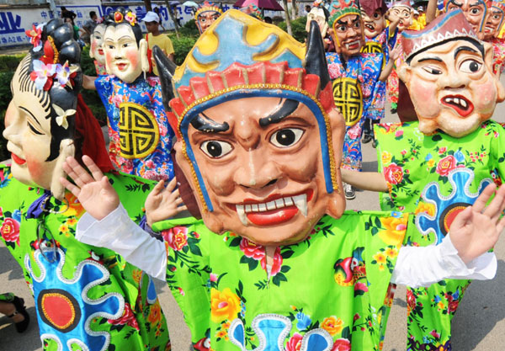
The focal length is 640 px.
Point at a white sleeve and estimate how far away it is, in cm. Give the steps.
Pixel: (439, 265)
Opposite edges: (395, 266), (497, 264)
Size in pixels = √((497 − 395)² + (266 − 264)²) = 102 px
True size ≈ 24.8 cm
Distance from the camera = focal length × true size ÷ size in pixels = 640 × 24.8 ÷ 102 = 155.6 cm
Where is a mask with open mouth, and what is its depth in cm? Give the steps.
Pixel: (257, 130)
Opposite edges: (226, 12), (287, 242)
Size in pixels = √((287 − 226)² + (242 − 12)²) = 238 px
True size ≈ 56.7 cm
Distance from the camera = focal length × true size ÷ size in pixels = 640 × 56.7 ÷ 238 = 152.5 cm
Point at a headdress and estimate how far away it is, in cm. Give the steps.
Pixel: (246, 76)
Opposite edges: (162, 79), (328, 77)
Size in pixels = √((328 − 162)² + (79 − 77)²) = 166 px
True size ≈ 39.2 cm
Distance from the camera = focal length × true size ÷ size in pixels = 640 × 39.2 ÷ 166 = 151.1 cm
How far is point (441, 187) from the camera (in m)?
2.109
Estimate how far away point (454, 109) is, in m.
2.015
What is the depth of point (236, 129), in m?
1.491
